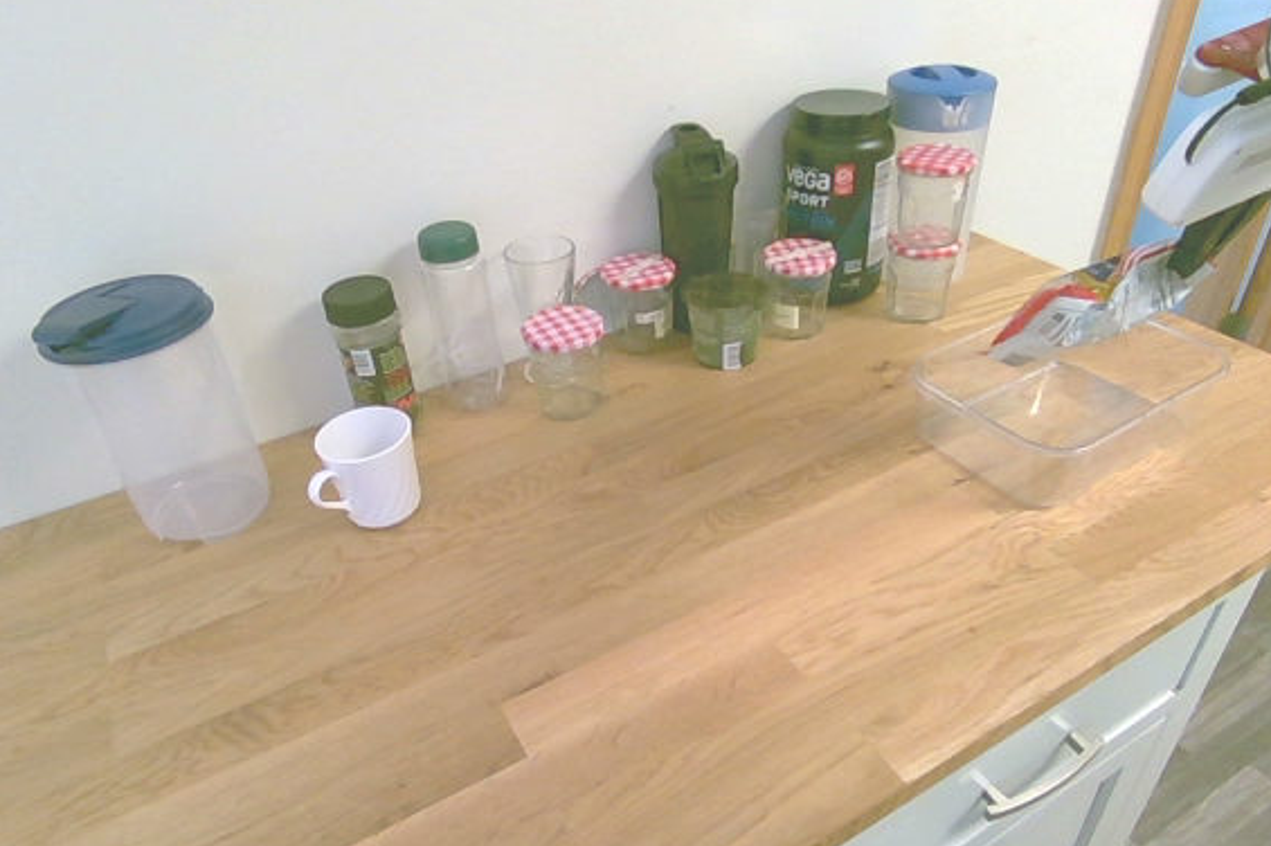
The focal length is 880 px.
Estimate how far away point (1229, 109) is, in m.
0.532
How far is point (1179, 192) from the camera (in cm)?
57.5
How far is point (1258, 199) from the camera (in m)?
0.632
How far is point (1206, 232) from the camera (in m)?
0.661
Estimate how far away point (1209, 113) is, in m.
0.552
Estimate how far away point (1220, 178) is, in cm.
56.4
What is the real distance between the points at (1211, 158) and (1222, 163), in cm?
0.7
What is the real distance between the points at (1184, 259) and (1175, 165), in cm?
15.4
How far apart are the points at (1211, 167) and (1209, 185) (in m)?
0.015
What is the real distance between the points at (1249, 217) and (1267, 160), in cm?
8.7
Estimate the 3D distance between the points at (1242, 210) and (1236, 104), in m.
0.135
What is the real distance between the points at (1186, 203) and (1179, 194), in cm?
0.7
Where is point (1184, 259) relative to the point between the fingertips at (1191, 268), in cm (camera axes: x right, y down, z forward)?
-1.1, -0.5, -0.9
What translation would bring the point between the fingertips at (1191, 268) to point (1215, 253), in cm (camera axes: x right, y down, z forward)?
0.0, -0.6, -3.0
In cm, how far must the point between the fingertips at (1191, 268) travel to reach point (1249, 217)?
6.2
